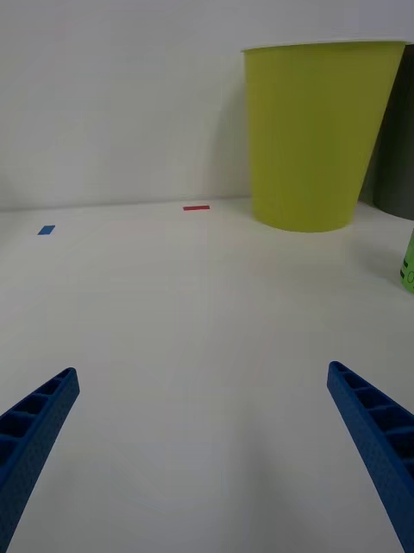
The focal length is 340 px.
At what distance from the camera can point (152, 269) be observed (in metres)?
0.417

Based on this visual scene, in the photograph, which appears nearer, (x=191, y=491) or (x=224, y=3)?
(x=191, y=491)

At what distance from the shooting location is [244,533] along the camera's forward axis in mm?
175

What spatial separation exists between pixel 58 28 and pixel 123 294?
1.348 feet

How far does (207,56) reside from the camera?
51.3cm

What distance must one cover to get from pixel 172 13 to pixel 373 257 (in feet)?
1.450

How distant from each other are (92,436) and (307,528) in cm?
14.0

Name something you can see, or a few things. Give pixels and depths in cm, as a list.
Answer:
- light green bin [313, 134]: 41.9 cm

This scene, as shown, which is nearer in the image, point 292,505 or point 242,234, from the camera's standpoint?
point 292,505

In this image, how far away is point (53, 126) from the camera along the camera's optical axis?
549mm

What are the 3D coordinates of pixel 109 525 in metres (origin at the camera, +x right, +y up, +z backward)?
(-0.051, -0.133, -0.180)

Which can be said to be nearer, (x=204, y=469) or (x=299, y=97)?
(x=204, y=469)

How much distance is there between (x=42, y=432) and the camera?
118 mm

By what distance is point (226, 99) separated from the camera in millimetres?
546

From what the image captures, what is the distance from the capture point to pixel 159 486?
197 mm

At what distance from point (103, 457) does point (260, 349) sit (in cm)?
14.5

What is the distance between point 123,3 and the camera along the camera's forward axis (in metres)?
0.474

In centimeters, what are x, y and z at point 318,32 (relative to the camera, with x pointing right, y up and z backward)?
(17.1, 37.2, -50.9)
